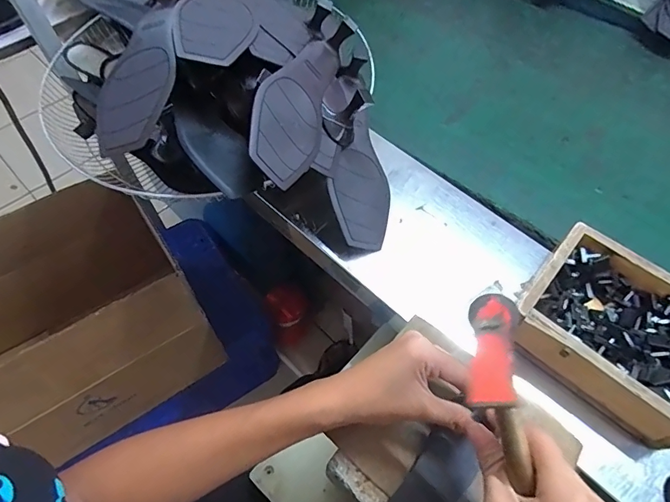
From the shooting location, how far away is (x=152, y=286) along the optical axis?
643 millimetres

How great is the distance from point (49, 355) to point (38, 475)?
355 millimetres

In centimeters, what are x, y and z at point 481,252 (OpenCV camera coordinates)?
(18.0, 0.2, 52.9)

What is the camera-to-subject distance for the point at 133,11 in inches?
19.03

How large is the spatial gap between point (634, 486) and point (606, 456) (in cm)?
3.3

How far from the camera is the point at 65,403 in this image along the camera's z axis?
0.689 meters

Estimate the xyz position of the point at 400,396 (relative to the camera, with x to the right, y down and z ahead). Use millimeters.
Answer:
(52, 116, 343)

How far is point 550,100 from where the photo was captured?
726 millimetres

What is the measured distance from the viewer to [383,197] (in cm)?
52.3

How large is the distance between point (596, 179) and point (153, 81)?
1.921ft

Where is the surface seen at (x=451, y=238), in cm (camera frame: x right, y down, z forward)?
(14.5, -1.5, 53.9)

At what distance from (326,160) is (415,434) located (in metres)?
0.287

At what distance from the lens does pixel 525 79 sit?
75.9cm

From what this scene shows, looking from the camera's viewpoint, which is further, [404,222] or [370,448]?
[404,222]

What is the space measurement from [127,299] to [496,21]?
2.832 ft

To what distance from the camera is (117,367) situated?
711mm

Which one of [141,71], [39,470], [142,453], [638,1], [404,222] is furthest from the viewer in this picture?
[638,1]

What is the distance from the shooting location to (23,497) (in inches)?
11.33

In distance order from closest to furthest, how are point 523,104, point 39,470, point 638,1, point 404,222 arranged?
point 39,470 < point 404,222 < point 523,104 < point 638,1

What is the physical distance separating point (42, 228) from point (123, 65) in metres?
0.444

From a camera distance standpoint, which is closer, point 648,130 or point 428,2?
point 648,130

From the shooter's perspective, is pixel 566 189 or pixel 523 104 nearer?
pixel 566 189

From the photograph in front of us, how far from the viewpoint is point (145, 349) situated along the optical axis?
2.384 feet
